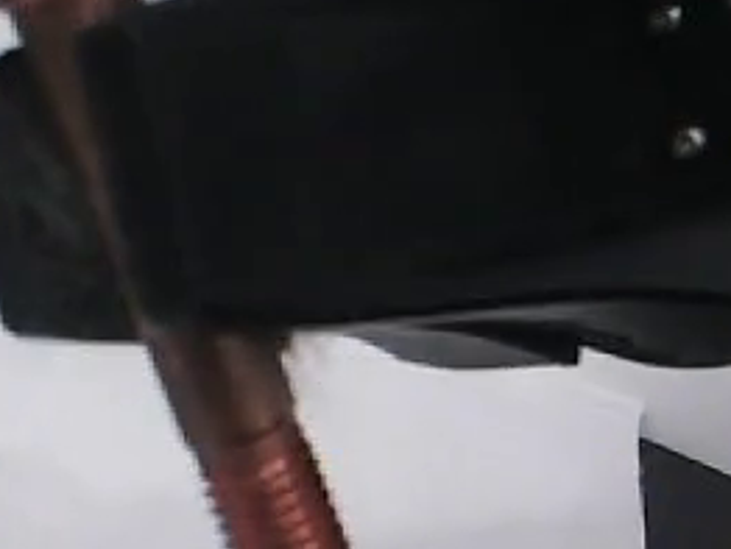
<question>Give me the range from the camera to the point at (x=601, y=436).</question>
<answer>roughly 658 mm</answer>
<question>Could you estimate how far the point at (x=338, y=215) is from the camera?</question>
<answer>roughly 102 mm</answer>
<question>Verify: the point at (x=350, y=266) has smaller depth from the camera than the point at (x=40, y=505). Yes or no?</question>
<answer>yes</answer>
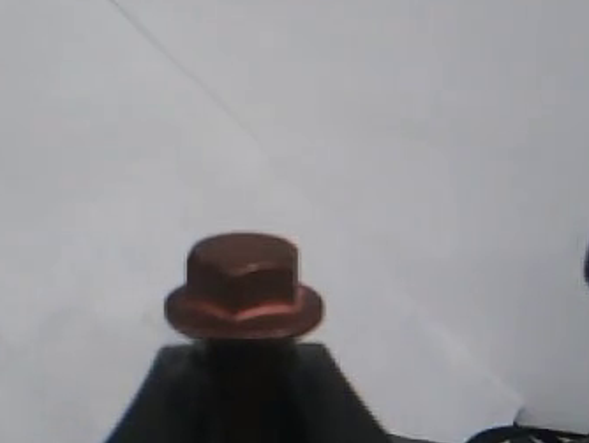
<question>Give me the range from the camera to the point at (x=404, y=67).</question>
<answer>roughly 622 mm</answer>
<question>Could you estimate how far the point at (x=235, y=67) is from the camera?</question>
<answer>roughly 675 mm</answer>
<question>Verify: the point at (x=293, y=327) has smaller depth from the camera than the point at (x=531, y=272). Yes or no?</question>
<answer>yes</answer>
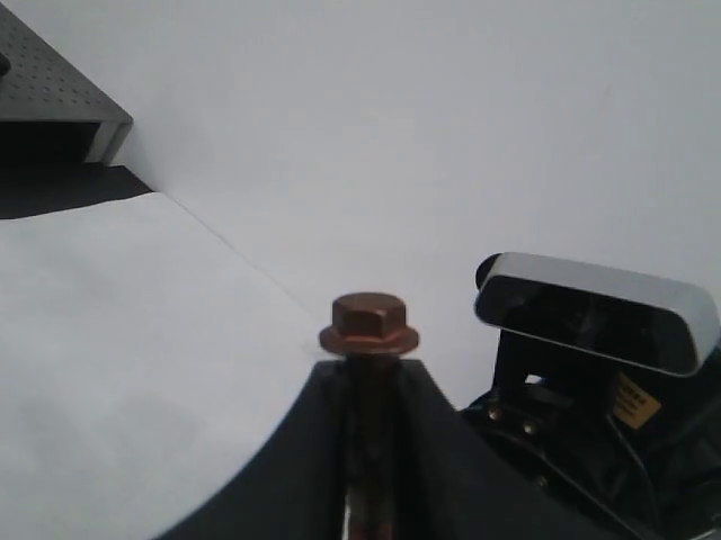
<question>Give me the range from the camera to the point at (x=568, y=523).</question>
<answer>roughly 62 mm</answer>
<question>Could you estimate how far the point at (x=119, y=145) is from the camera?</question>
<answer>roughly 786 mm</answer>
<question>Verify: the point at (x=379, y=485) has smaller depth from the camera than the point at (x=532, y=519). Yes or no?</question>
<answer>no</answer>
